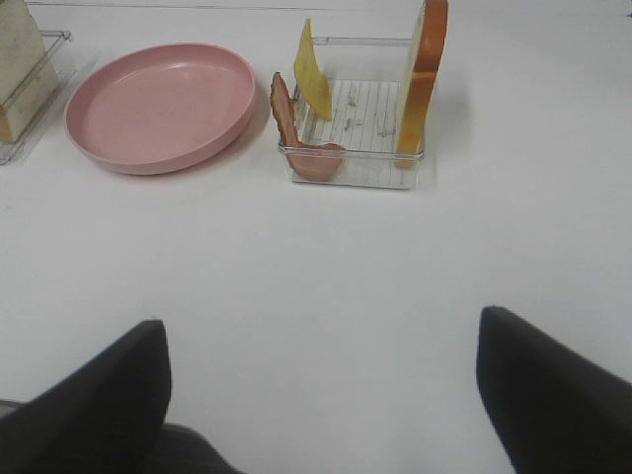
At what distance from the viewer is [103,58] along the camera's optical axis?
25.48 inches

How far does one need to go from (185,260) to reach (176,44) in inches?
11.86

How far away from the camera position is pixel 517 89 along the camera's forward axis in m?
0.557

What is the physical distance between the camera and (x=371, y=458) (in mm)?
325

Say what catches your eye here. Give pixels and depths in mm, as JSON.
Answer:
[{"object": "plate", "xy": [158, 104], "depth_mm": 569}]

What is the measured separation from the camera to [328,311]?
1.295 ft

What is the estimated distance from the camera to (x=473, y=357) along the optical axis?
36.3 cm

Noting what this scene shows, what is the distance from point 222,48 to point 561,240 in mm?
418

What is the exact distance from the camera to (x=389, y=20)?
66.5 cm

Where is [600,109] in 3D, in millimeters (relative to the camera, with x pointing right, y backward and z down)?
(302, -529, -116)

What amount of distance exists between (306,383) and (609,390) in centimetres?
29.9

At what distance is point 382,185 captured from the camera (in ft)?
1.547

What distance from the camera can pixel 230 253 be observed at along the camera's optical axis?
0.437 metres

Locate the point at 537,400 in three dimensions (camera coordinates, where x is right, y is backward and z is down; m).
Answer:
(0.041, -0.093, 0.034)

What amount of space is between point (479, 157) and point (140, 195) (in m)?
0.338

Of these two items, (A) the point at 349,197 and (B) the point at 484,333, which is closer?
(B) the point at 484,333

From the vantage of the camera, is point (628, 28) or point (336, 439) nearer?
point (336, 439)

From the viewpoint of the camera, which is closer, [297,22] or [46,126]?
[46,126]
